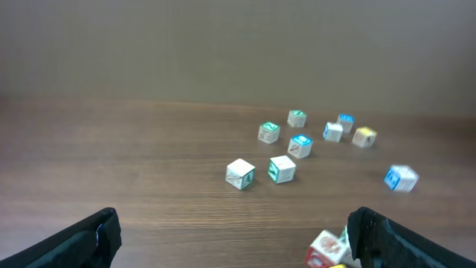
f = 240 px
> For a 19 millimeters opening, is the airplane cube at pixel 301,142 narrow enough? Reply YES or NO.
NO
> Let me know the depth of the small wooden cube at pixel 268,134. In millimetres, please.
467 millimeters
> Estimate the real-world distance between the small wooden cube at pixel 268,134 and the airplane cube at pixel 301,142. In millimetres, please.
66 millimeters
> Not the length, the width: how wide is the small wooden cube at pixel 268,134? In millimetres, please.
39 millimeters
